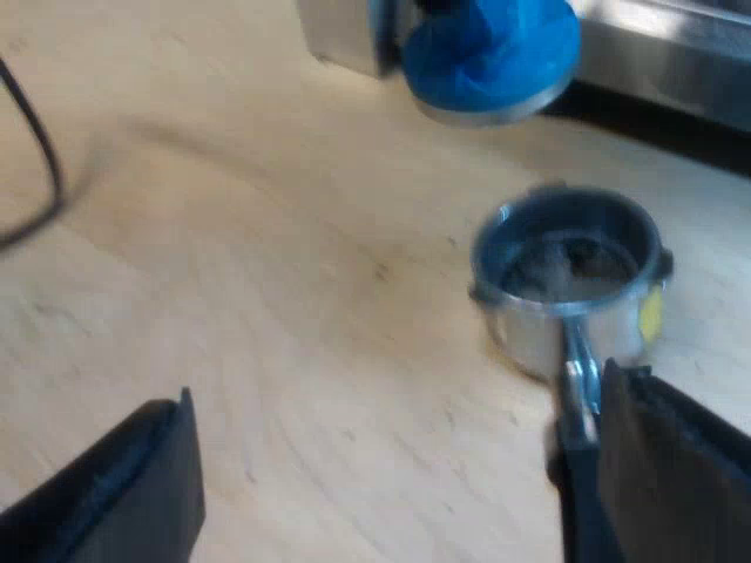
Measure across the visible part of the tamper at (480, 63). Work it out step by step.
True size ~ 5.0 cm
Edge pixels: (401, 63), (576, 63)
Size in the image = 576 - 401 = 175 px
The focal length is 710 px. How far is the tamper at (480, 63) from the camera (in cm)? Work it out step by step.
Depth = focal length * true size / size in the image = 710 * 5.0 / 175 = 20.3 cm
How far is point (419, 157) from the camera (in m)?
0.333
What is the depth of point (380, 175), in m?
0.329
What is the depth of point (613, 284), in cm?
24.3
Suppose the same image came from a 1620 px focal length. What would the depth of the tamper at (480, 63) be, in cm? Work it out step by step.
Depth = focal length * true size / size in the image = 1620 * 5.0 / 175 = 46.3 cm
